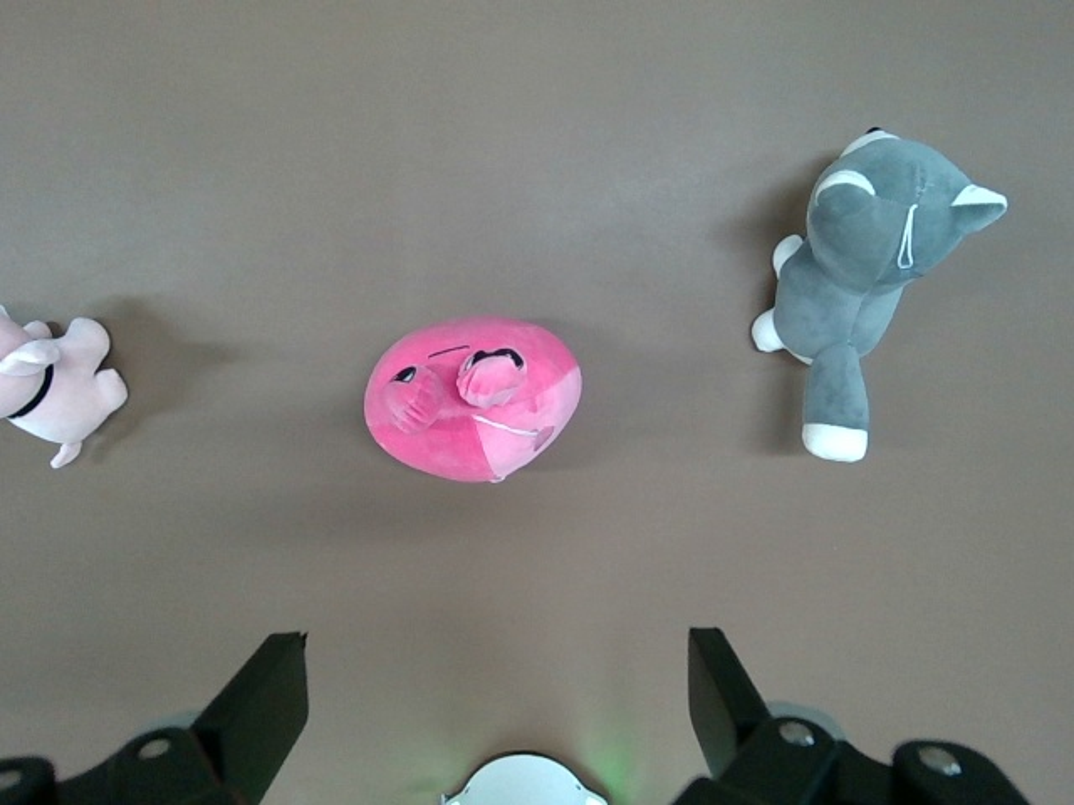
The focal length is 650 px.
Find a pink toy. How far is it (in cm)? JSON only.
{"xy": [474, 398], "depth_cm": 46.5}
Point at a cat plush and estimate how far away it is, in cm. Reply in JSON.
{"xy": [865, 282], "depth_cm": 51.6}
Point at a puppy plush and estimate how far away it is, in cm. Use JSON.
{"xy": [51, 391], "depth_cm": 58.4}
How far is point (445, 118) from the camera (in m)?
0.608
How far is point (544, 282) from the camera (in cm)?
63.5
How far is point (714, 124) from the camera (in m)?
0.604
